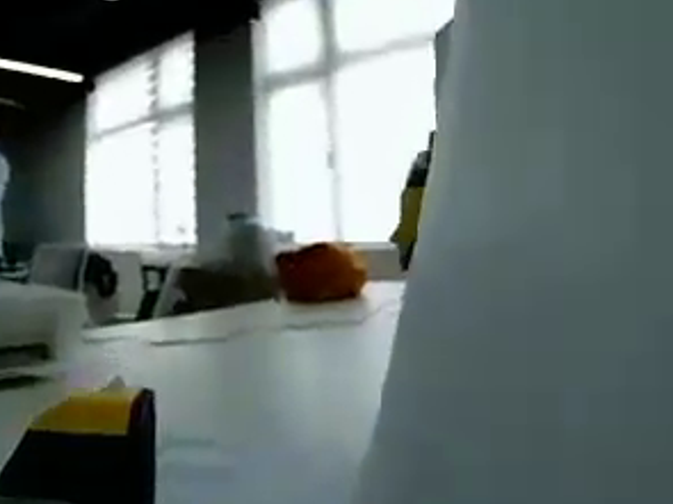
(1) What is the distance between the spot at pixel x=149, y=142 and the spot at pixel x=284, y=340, measured point to point, in cm? Round it. Just the number.
Solution: 329
(2) Could you estimate how far the spot at pixel x=395, y=197 is from the camera, in cm? Round it. Just the number.
Solution: 267
(3) Of the spot at pixel x=284, y=340 and the spot at pixel x=149, y=142, which is a longer way from the camera?
Solution: spot at pixel x=149, y=142
(4) Judging by depth only, is the spot at pixel x=398, y=149 nearer to the viewer than the spot at pixel x=302, y=493? True or false?
Solution: False.
(5) From where the camera stands, is the spot at pixel x=183, y=33 or the spot at pixel x=263, y=318 closer?
Solution: spot at pixel x=263, y=318
(6) Please give distance of the spot at pixel x=398, y=149 from the spot at pixel x=302, y=493. Use cm. Round it. Just the number.
Solution: 238
